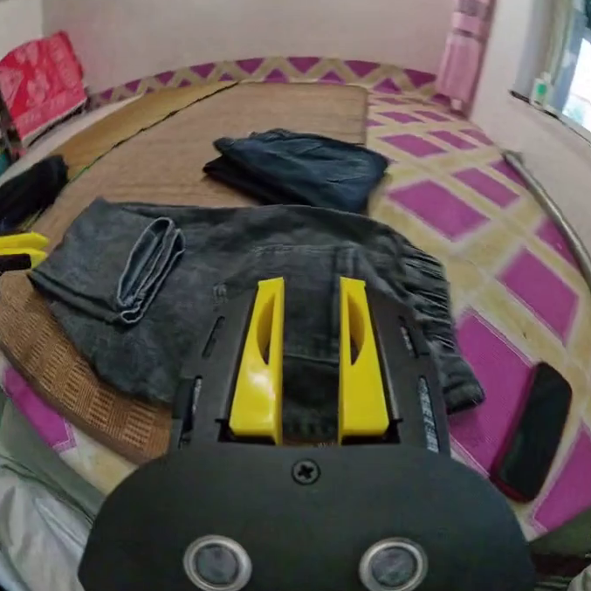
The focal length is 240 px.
Input: Which is nearer to us in this shot, the spot at pixel (522,355) or the spot at pixel (137,241)?
Output: The spot at pixel (522,355).
Input: please estimate depth for the spot at pixel (337,216)
Use millimeters.
Output: 309 millimetres.
Input: Do you think the spot at pixel (278,185) or the spot at pixel (101,388) is closer to the camera?
Output: The spot at pixel (101,388).
Input: Give the depth of the spot at pixel (501,303) relative to the camera. Use millimeters.
Output: 284 millimetres.
Input: How far away from the viewer does the spot at pixel (132,370) sit (millimeters)?
Output: 221 millimetres.
Input: how far is the spot at pixel (522,355) from the spot at pixel (101,388) in real life
Use millimeters.
Output: 522 millimetres.
